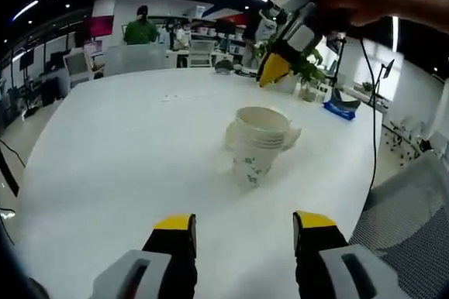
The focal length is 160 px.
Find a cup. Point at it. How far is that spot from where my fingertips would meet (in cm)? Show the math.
Where the fingertips would meet: pixel (239, 201), depth ~ 12.4 cm
Cup: pixel (253, 139), depth ~ 19.4 cm
Forward = object depth - fingertip depth = 19.4 - 12.4 = 7.0 cm
Right of the fingertips ~ 1.5 cm
Down from the fingertips ~ -5.0 cm
Total distance = sqrt(forward**2 + right**2 + down**2) = sqrt(7.0**2 + 1.5**2 + (-5.0)**2) = 8.7 cm
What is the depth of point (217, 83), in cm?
76.7
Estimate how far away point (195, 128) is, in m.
0.368
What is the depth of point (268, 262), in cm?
14.7
